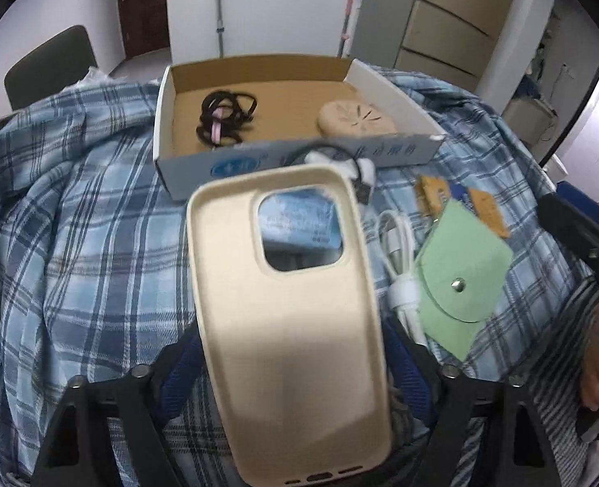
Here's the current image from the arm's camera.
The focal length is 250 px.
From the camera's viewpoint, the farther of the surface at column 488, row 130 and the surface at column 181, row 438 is the surface at column 488, row 130.
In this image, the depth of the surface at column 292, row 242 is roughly 11.1cm.
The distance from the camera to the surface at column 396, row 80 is 30.1cm.
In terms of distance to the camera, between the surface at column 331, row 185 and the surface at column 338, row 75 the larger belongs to the surface at column 338, row 75.
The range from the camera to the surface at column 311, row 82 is 28.2cm.
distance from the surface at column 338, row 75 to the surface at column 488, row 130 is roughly 22.5cm
